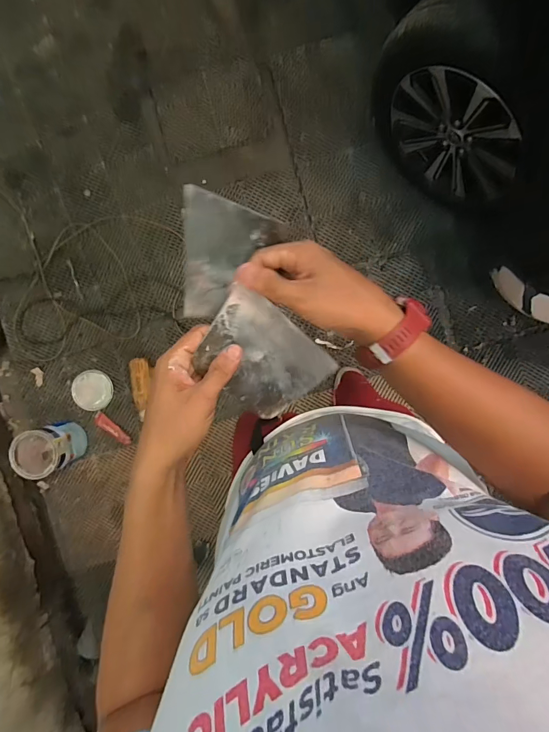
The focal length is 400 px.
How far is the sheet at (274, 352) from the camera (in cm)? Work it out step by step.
Opposite edges: (220, 308), (325, 383)
True size: about 13.3 cm
Size in pixels = sqrt((325 - 220)^2 + (383 - 308)^2) = 129 px
Distance from the camera = focal length * true size / size in pixels = 400 * 13.3 / 129 = 41.2 cm
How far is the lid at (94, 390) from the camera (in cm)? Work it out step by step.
Opposite edges: (70, 390), (114, 390)
True size: about 16.7 cm
Size in pixels = 114 - 70 = 44 px
Distance from the camera = focal length * true size / size in pixels = 400 * 16.7 / 44 = 151.8 cm
